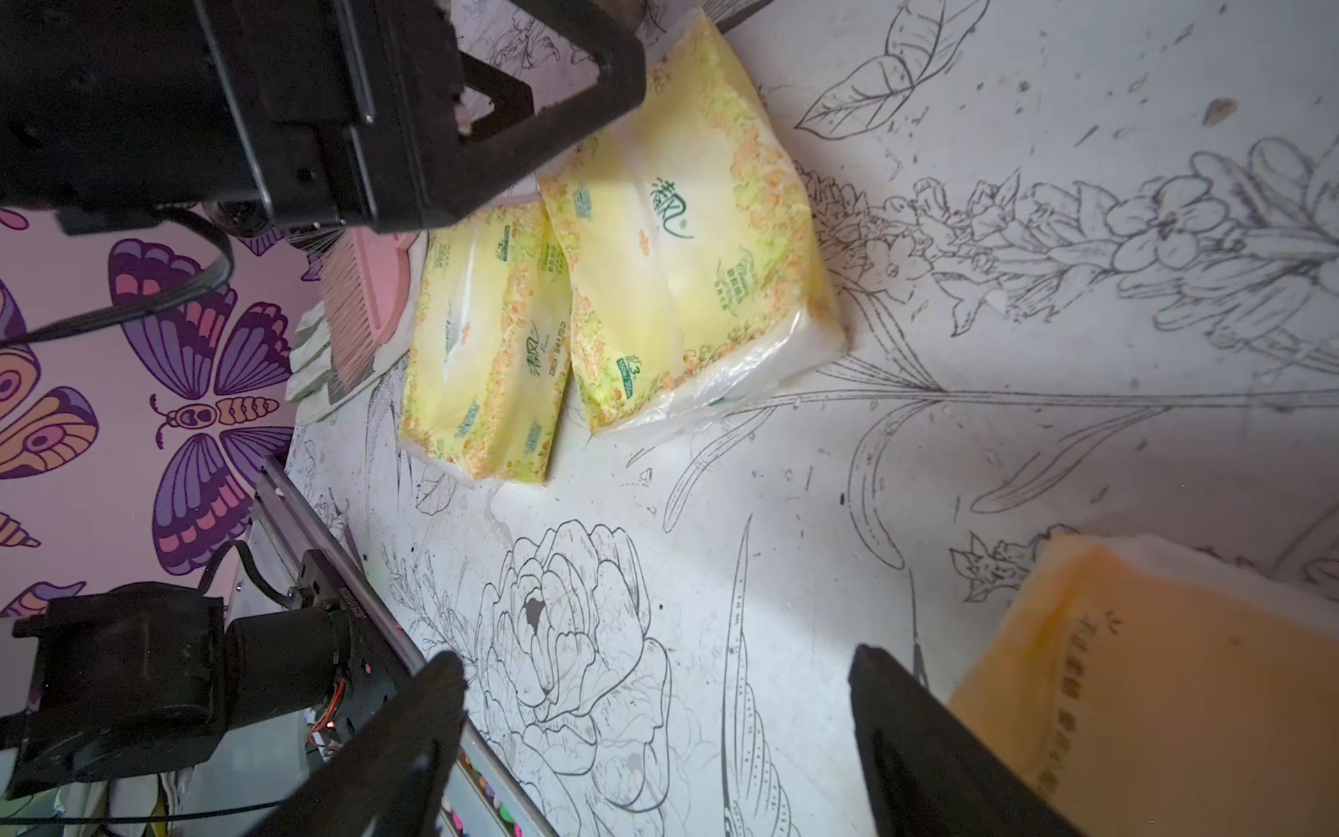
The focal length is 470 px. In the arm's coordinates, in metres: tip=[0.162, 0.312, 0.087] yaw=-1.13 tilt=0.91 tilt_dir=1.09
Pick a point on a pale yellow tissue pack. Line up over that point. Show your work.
Pale yellow tissue pack: at (676, 201)
Going straight down, the gripper lands at: (807, 618)
Error right in the image: about -0.026 m
Error up in the image: about 0.136 m
Image right, in the arm's axes = (cos(yaw), sin(yaw)) = (cos(-1.13), sin(-1.13)) = (0.427, -0.904)
Image up, in the arm's axes = (-sin(yaw), cos(yaw)) = (0.904, 0.427)
Move = error right * image right + error up * image up = -0.026 * (0.427, -0.904) + 0.136 * (0.904, 0.427) = (0.112, 0.082) m
Target = tip + move = (0.162, 0.312) + (0.112, 0.082) = (0.274, 0.394) m
Distance to move = sqrt(0.112^2 + 0.082^2) = 0.139 m
Lined up already (within 0.02 m)? 0.139 >= 0.02, so no
